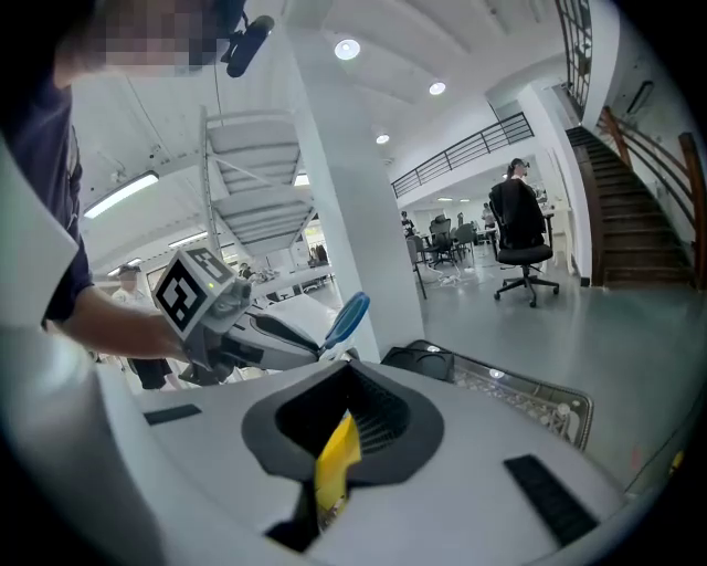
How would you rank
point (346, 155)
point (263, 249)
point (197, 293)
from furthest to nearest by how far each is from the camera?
point (263, 249) → point (346, 155) → point (197, 293)

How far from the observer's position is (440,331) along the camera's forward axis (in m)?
1.33

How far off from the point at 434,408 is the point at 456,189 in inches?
262.83

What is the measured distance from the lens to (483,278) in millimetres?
2043

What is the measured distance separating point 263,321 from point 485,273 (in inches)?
114.73

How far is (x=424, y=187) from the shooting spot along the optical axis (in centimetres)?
544.3

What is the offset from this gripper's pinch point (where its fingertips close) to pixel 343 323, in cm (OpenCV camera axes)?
(-0.3, -0.4, 7.4)

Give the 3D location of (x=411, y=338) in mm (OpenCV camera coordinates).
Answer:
(249, 249, 658)

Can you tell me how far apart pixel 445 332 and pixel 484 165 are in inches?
209.19

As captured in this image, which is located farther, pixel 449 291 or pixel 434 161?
pixel 434 161

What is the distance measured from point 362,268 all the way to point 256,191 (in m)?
0.57

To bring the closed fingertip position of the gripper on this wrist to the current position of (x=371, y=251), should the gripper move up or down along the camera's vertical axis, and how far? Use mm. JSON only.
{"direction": "up", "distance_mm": 148}

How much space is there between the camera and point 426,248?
3.56 metres

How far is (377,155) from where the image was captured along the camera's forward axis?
572mm

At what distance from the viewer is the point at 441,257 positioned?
3560 millimetres

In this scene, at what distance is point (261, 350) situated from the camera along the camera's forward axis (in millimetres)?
153

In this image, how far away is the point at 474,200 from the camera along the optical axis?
4370 millimetres

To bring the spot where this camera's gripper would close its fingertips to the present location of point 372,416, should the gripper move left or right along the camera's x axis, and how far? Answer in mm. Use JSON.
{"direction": "right", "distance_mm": 19}

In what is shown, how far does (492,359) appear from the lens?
797 millimetres

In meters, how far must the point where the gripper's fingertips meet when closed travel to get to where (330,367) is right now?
0.01

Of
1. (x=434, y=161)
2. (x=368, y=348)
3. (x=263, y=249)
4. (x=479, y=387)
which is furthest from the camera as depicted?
(x=434, y=161)

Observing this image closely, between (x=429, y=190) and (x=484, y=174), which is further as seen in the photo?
(x=429, y=190)

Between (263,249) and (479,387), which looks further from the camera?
(263,249)

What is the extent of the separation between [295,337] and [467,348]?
1256 millimetres

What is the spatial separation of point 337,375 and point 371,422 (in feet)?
0.12

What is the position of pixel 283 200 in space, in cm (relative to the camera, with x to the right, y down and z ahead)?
(-37.4, -42.8, 82.5)

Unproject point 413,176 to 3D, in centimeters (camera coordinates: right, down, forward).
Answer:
(237.1, -396.9, 564.3)
